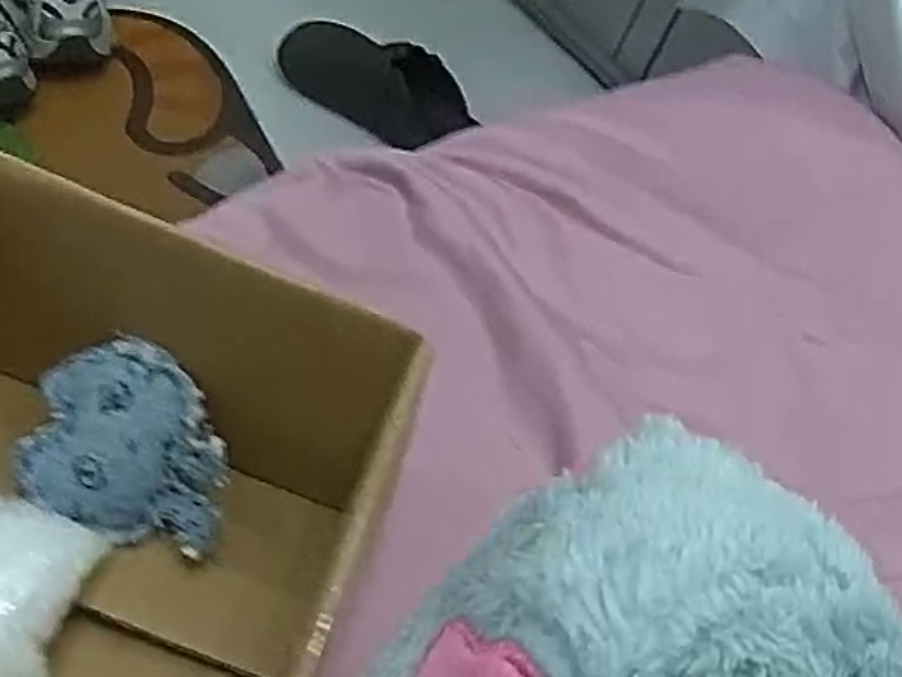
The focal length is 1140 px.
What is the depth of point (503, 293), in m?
0.44
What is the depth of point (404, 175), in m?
0.47
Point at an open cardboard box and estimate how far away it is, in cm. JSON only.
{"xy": [321, 324], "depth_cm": 30.7}
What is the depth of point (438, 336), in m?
0.43
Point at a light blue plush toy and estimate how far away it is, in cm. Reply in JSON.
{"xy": [685, 582], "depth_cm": 14.7}
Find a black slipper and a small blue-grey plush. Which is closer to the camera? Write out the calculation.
Black slipper: at (374, 81), depth ≈ 116.1 cm
Small blue-grey plush: at (123, 453), depth ≈ 31.7 cm
Compare the depths: 31.7 < 116.1
Closer to the camera: small blue-grey plush
